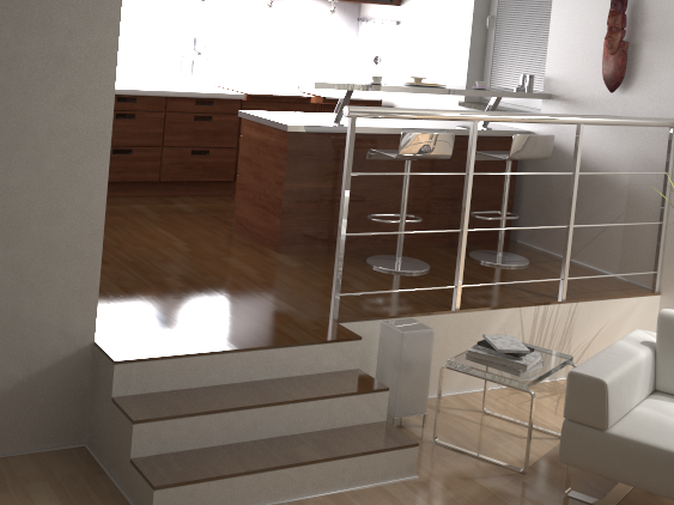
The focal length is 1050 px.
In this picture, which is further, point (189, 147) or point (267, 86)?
point (267, 86)

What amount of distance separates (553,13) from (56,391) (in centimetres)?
424

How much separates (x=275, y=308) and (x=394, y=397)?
2.39 ft

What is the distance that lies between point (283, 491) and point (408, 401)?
1.01 meters

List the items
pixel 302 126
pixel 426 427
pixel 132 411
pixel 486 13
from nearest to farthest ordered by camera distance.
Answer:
pixel 132 411 → pixel 426 427 → pixel 302 126 → pixel 486 13

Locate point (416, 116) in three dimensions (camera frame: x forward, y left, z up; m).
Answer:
(5.20, -0.39, 0.67)

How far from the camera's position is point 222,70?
27.9 ft

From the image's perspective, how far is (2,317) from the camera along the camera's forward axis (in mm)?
4359

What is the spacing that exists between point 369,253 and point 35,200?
2.82 metres

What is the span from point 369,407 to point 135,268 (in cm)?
169

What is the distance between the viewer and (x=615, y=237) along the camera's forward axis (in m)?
6.71

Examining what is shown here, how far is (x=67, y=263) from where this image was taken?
444cm

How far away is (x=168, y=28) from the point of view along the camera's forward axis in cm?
816

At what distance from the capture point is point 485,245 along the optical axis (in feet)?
23.8

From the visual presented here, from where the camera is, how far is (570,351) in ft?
20.2

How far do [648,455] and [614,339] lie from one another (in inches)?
81.1

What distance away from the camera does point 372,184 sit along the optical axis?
672 cm

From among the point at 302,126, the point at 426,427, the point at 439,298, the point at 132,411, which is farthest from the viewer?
the point at 302,126

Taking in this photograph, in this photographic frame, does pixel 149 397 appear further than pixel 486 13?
No

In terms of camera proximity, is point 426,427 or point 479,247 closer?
point 426,427

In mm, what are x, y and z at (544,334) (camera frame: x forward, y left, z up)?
(6004, -1148, -440)

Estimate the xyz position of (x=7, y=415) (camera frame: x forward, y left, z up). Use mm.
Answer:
(4480, 1357, -660)

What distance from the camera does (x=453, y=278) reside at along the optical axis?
6290mm
